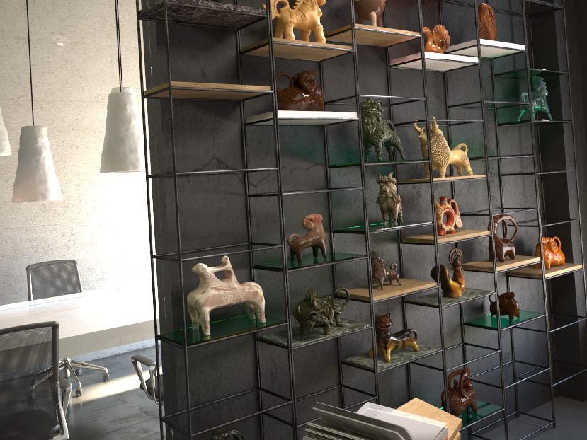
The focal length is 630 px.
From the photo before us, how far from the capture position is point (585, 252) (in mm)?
4436

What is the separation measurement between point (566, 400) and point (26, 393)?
11.8ft

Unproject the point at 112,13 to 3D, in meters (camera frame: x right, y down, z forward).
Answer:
(-0.77, -0.88, 2.61)

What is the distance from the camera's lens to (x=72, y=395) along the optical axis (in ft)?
8.43

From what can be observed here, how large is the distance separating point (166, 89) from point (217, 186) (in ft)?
1.88

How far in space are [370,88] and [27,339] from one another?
209cm

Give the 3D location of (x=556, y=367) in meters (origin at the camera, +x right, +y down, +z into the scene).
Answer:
(1.87, 1.05, 4.51)

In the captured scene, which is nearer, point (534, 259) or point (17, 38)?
point (17, 38)

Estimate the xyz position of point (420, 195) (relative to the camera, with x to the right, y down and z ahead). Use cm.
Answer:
(75, -14, 367)

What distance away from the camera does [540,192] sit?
4425 mm

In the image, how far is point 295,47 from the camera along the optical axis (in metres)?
2.82

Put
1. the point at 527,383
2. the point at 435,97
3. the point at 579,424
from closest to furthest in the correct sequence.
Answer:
the point at 435,97 < the point at 579,424 < the point at 527,383

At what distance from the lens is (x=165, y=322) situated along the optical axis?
9.18 feet

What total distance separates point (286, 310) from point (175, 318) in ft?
1.55

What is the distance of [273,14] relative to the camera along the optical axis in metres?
2.85

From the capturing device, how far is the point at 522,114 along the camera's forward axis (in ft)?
14.1

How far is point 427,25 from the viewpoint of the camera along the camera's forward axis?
3.70 metres

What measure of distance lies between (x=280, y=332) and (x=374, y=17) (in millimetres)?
1651

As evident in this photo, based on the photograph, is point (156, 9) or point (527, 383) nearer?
point (156, 9)

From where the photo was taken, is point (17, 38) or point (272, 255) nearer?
point (17, 38)

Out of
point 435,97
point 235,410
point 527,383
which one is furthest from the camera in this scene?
point 527,383

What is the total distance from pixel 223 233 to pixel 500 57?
233 centimetres

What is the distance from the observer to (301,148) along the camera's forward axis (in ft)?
10.3
